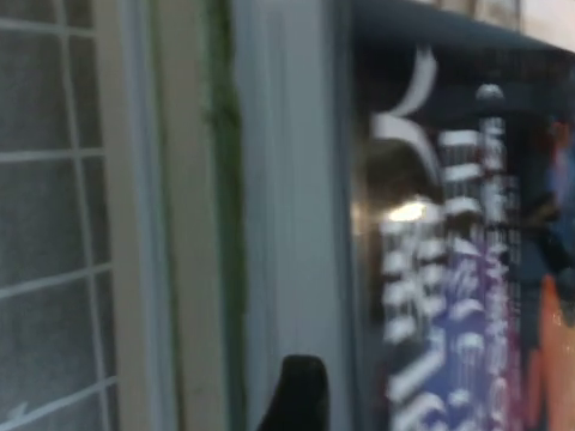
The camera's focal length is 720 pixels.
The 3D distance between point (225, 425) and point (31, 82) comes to 4.7 in.
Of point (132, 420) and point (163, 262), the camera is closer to point (163, 262).
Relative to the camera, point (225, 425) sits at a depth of 8.0 in.
